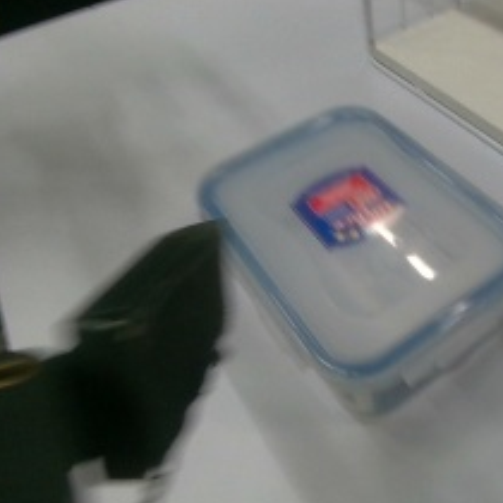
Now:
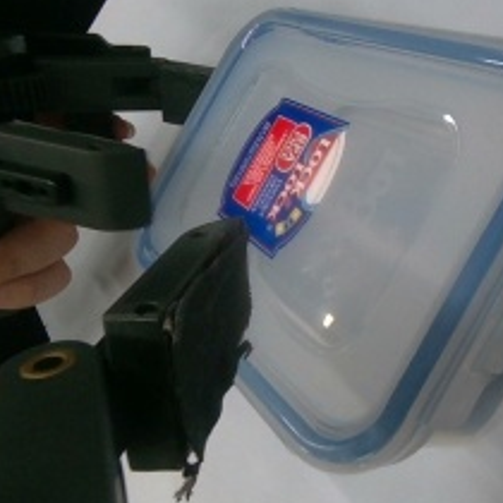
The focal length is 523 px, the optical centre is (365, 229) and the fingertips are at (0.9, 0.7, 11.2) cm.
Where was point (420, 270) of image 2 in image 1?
[421, 301]
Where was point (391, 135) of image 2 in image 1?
[431, 225]
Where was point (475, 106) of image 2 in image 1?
[482, 237]
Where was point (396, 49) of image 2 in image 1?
[448, 184]
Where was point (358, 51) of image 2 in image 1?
[423, 170]
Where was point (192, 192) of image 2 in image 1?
[268, 182]
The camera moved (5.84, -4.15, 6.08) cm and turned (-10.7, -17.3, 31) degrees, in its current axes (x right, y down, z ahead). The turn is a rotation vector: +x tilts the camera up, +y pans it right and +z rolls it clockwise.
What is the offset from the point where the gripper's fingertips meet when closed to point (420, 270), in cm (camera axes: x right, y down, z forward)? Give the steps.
Same point in image 1: (421, 301)
Lens distortion: small
With the camera's turn undone = (421, 301) rotated by (10.7, 17.3, -31) degrees = (589, 122)
Parallax in x = 589 - 420 = 169 px
Pixels from centre = 589 - 365 = 224 px
Depth = (focal length * move right - pixels from centre * move ahead) / parallax = (523 * 5.84 - 224 * 6.08) / 169 = (3054.32 - 1361.92) / 169 = 1692.4 / 169 = 10.0 cm
Right of the camera = (x - centre x) * depth / focal length = (420 - 365) * 10.0 / 523 = 1.1 cm
Down from the camera = (y - centre y) * depth / focal length = (270 - 229) * 10.0 / 523 = 0.8 cm
From the fingertips = (right, down, depth) - fingertips = (1.1, 0.8, 10.0) - (0.9, 0.7, 11.2) = (0.2, 0.1, -1.2) cm
Between the fingers? yes
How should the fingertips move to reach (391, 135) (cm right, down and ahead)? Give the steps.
Same point in image 1: (431, 225)
Lens distortion: small
With the camera's turn undone = (431, 225) rotated by (10.7, 17.3, -31) degrees = (558, 43)
Parallax in x = 558 - 391 = 167 px
Pixels from centre = 558 - 365 = 193 px
Depth = (focal length * move right - pixels from centre * move ahead) / parallax = (523 * 5.84 - 193 * 6.08) / 167 = (3054.32 - 1173.44) / 167 = 1880.88 / 167 = 11.3 cm
Right of the camera = (x - centre x) * depth / focal length = (391 - 365) * 11.3 / 523 = 0.6 cm
Down from the camera = (y - centre y) * depth / focal length = (135 - 229) * 11.3 / 523 = -2.0 cm
From the fingertips = (right, down, depth) - fingertips = (0.6, -2.0, 11.3) - (0.9, 0.7, 11.2) = (-0.3, -2.7, 0.1) cm
Between the fingers? no
